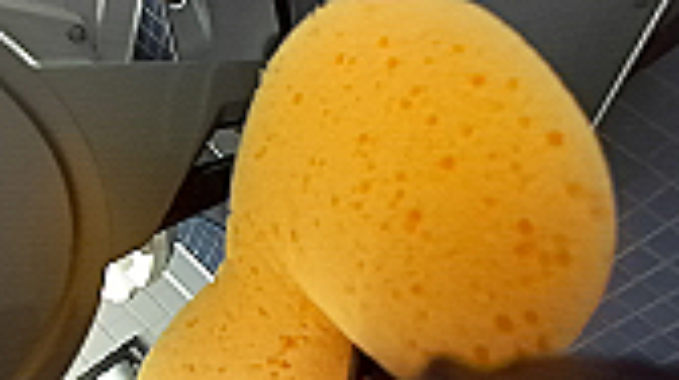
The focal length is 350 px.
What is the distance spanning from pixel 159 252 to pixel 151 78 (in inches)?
19.87

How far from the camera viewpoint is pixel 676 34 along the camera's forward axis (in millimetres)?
320

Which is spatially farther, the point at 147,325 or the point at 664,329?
the point at 147,325

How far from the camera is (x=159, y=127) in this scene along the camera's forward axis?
15.3 cm

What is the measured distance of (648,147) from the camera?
1.654 ft

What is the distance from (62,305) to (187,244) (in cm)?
107.2

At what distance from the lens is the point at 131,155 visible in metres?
0.143

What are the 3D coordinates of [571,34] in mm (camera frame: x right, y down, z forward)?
(223, -147, 323)

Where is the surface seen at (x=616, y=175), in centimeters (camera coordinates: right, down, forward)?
(43.0, -2.6, 52.5)

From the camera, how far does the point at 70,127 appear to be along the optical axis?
0.345ft

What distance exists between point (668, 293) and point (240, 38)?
796mm

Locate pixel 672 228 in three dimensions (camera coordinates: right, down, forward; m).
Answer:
(0.528, 0.054, 0.538)

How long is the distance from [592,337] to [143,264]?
79.6 cm

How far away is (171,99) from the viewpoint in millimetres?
159

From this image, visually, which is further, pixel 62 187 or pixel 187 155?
pixel 187 155

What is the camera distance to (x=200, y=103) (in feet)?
0.552

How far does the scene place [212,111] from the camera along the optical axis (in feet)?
0.563

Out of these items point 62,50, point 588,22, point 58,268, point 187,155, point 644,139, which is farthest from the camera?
point 62,50

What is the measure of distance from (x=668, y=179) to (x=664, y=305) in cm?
22.3

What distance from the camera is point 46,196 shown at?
0.309ft

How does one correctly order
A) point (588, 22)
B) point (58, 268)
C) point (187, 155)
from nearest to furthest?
point (58, 268)
point (187, 155)
point (588, 22)

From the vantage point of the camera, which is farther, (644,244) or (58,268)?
(644,244)

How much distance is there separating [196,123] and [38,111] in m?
0.071
